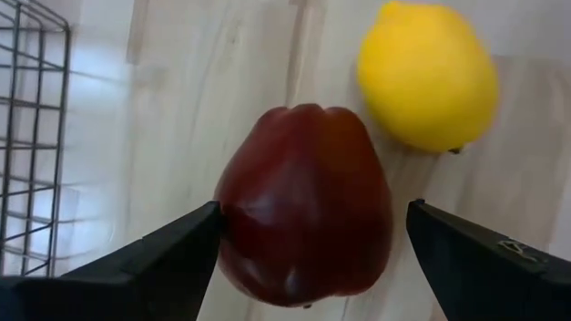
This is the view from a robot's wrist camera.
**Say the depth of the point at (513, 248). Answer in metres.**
Approx. 0.068 metres.

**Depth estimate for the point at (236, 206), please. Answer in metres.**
Approx. 0.106 metres.

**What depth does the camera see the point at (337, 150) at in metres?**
Approx. 0.111 metres.

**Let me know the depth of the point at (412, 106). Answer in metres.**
Approx. 0.117 metres.

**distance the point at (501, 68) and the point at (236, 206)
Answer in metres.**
Approx. 0.145 metres.

